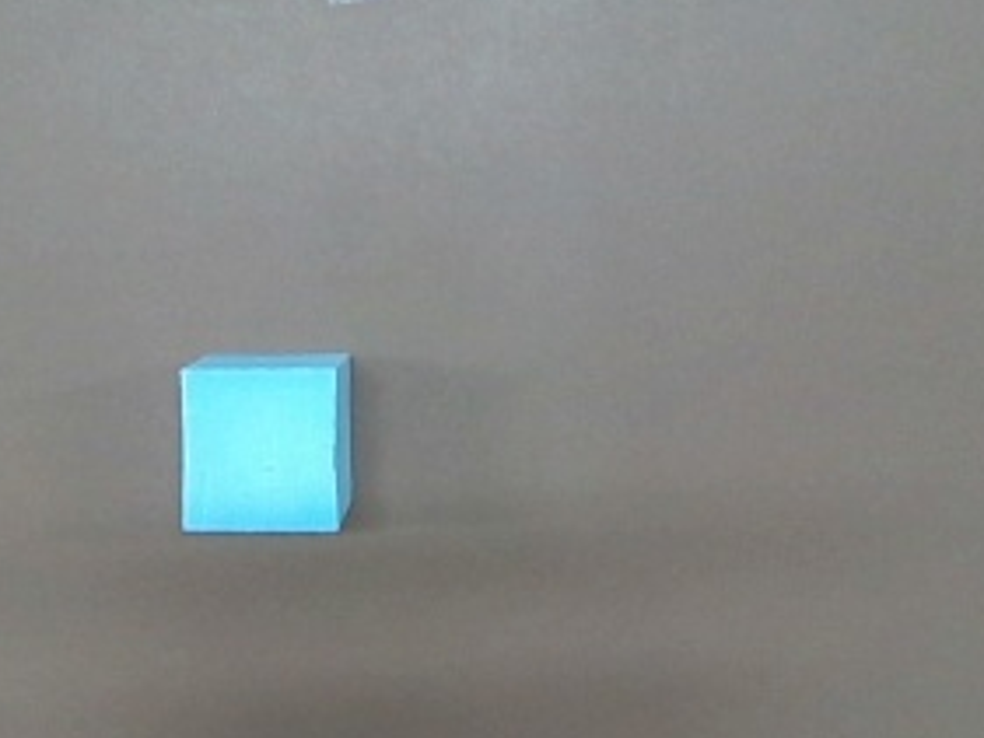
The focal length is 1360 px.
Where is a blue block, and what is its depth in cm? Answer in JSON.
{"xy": [267, 449], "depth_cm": 49.6}
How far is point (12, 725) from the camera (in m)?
0.586
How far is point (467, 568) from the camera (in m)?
0.566
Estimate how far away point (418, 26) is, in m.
0.528
